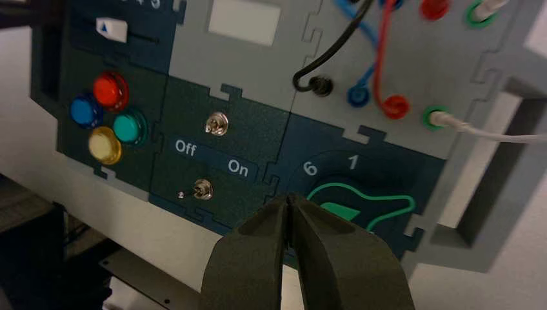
Q: If I'm looking through this camera, how far away is pixel x=125, y=296?
A: Looks like 19.4 in.
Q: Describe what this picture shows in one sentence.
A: A dark gripper is positioned over a grey and dark blue activity board with coloured buttons, metal toggle switches and plugged-in cables.
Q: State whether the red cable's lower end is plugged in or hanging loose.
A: Plugged in
Q: Let me know whether pixel x=445, y=20 is farther from the camera than 4.6 in. True or false?
A: True.
Q: Is the matching toggle @ x=204, y=189 set back farther from the camera than pixel x=431, y=227? True or false?
A: True.
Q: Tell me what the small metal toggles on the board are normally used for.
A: Switching something on or off
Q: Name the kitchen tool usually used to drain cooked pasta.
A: A colander
Q: how far away is pixel x=432, y=87 from the camera in this shot
A: Around 6.2 in.
